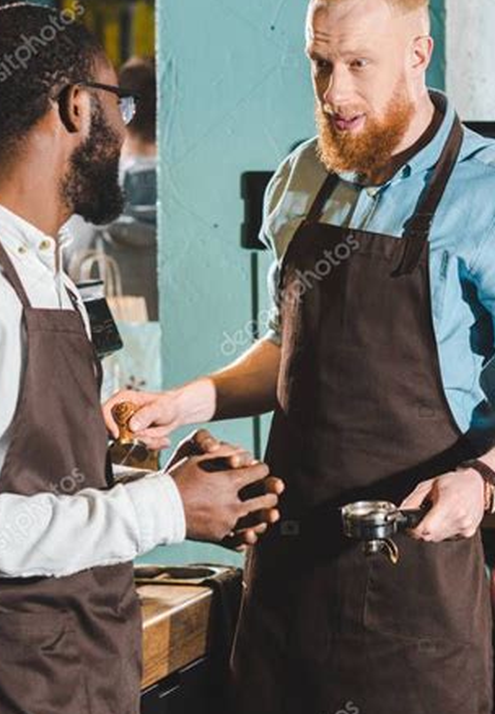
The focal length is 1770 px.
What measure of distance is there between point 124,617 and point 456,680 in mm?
646

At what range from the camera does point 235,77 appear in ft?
11.2

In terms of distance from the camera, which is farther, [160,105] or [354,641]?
[160,105]

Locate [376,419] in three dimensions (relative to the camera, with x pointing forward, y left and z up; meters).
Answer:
(2.58, -0.19, -0.09)

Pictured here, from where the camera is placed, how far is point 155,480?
210 cm

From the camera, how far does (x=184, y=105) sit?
345 cm

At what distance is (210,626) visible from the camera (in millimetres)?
2731

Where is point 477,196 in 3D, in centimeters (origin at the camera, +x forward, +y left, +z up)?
(258, -34, 23)

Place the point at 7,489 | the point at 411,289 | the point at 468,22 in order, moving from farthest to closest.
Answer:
the point at 468,22 → the point at 411,289 → the point at 7,489

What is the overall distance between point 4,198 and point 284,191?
33.8 inches

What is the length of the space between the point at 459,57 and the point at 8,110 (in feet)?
5.05

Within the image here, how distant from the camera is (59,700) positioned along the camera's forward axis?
6.70ft

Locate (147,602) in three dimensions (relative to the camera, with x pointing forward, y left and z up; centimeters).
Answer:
(260, 15, -36)

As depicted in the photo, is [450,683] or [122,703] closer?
[122,703]

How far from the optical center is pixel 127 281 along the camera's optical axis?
5399mm

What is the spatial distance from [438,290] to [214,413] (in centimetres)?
48

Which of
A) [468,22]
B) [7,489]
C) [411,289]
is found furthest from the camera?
[468,22]

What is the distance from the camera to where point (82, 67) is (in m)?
2.10

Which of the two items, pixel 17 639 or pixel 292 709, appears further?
pixel 292 709

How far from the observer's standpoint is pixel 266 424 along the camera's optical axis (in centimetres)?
348

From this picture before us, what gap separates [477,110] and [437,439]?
122 centimetres

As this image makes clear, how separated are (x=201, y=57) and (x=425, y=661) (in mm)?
1374

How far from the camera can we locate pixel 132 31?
23.5ft
